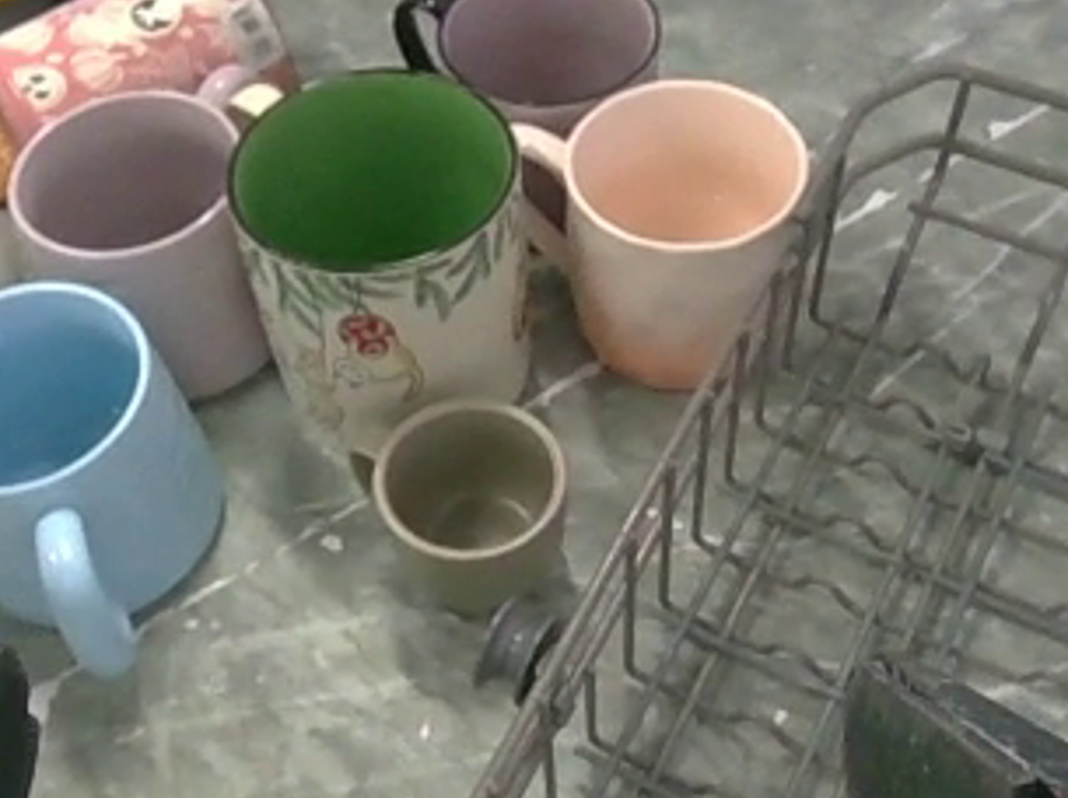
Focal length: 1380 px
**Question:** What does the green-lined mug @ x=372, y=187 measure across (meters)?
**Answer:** 0.098 m.

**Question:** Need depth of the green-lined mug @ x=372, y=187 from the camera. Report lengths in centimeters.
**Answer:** 53.9 cm.

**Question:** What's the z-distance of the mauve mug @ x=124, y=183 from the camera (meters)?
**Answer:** 0.570 m.

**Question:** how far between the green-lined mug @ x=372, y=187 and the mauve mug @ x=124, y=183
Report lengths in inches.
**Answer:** 4.4 in.

